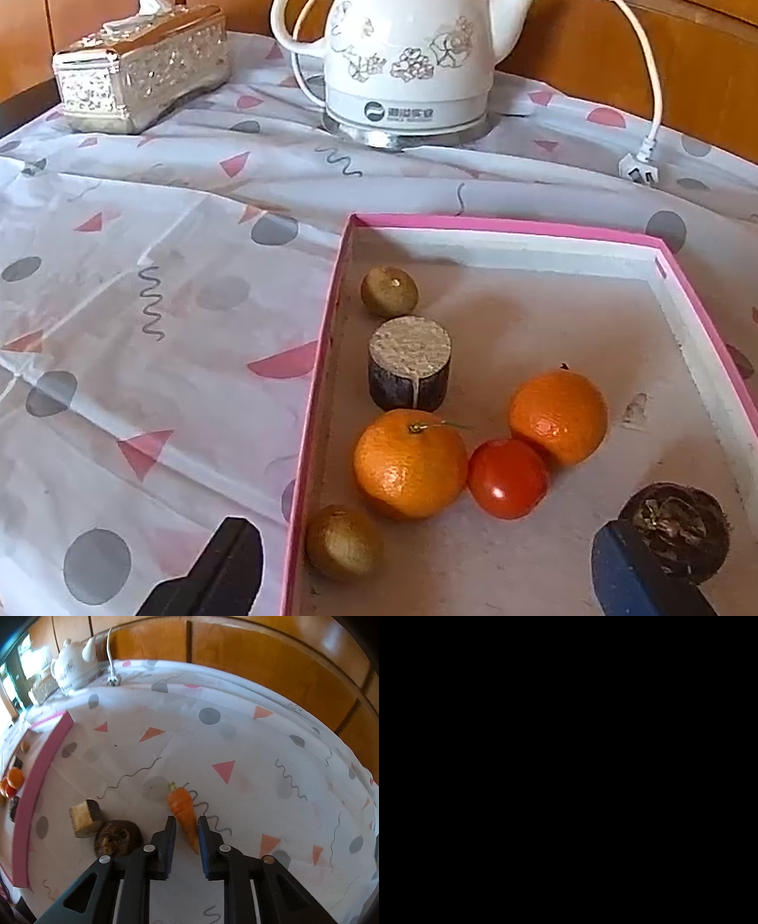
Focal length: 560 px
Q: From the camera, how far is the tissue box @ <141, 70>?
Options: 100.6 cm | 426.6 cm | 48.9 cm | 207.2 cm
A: 48.9 cm
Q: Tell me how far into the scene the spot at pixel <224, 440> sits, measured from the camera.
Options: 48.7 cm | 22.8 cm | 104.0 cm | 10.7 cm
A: 22.8 cm
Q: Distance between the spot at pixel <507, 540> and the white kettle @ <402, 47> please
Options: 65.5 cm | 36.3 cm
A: 36.3 cm
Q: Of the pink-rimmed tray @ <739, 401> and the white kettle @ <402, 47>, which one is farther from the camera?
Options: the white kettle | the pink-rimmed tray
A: the white kettle
